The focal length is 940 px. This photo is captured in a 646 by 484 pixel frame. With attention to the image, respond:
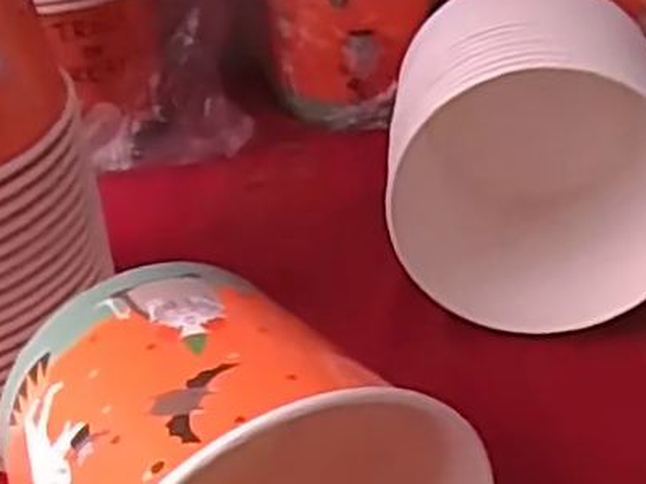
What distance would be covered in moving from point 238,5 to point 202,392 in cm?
48.4

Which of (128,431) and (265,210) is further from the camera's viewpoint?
(265,210)

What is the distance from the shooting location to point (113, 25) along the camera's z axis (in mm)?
651

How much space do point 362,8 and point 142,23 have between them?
0.15m

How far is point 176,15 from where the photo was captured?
0.66 meters

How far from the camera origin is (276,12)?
0.70 meters

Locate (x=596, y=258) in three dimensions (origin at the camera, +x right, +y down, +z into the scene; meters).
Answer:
(0.150, 0.009, 0.503)

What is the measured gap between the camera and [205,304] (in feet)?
1.18

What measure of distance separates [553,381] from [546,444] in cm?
3.7

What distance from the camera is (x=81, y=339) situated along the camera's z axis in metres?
0.36

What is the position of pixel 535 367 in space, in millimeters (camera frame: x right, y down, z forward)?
(125, 74, 544)

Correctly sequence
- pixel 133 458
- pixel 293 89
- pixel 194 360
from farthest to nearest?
pixel 293 89 > pixel 194 360 > pixel 133 458

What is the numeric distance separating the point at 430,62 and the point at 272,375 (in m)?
0.30

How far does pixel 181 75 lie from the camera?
2.231 ft

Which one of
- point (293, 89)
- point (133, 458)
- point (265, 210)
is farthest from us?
point (293, 89)

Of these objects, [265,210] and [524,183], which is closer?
[524,183]

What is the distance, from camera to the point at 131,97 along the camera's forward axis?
689 mm

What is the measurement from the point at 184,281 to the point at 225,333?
0.05m

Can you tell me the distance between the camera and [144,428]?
0.981 ft

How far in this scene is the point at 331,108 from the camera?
726mm

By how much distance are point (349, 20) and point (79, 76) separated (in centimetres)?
19.3

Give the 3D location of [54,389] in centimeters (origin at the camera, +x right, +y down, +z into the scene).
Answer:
(-9.6, 5.3, 34.7)

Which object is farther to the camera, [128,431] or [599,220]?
[599,220]
